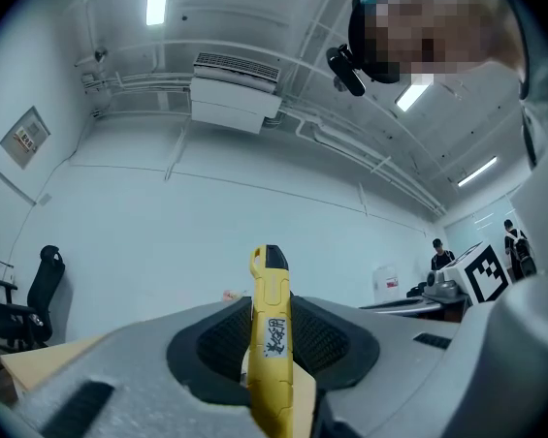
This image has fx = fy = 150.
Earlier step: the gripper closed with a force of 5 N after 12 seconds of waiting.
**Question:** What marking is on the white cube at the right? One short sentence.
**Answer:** It has a black-and-white square marker pattern on it.

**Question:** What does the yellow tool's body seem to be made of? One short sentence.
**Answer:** It seems to be made of plastic.

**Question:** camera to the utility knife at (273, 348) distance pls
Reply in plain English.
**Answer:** 0.08 meters, roughly.

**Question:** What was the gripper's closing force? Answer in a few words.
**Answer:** 5 N

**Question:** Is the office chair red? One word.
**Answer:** No

